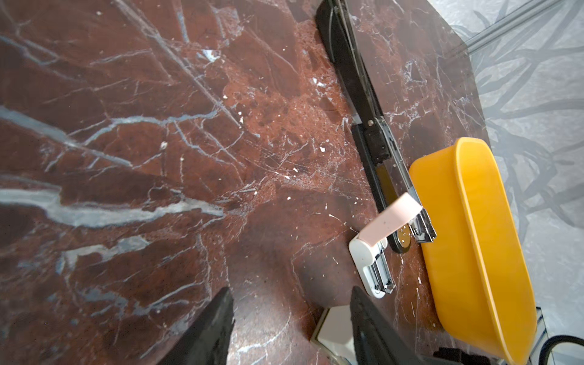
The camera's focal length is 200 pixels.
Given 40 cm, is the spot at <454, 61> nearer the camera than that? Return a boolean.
False

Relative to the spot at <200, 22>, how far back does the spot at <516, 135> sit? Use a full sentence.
The camera's distance to the spot at <516, 135> is greater than its distance to the spot at <200, 22> by 41.6 cm.

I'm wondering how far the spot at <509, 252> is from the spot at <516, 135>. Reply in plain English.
Straight-line distance, the spot at <516, 135> to the spot at <509, 252>: 46.9 cm.

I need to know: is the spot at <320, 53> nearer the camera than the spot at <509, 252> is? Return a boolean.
True

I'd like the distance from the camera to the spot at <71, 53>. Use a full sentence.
The distance from the camera to the spot at <71, 53> is 11.6 cm.

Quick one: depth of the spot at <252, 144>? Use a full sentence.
The distance between the camera and the spot at <252, 144> comes out to 16.8 cm.

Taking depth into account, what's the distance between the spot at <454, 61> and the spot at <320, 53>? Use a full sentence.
The segment joining the spot at <454, 61> and the spot at <320, 53> has a length of 50.4 cm.

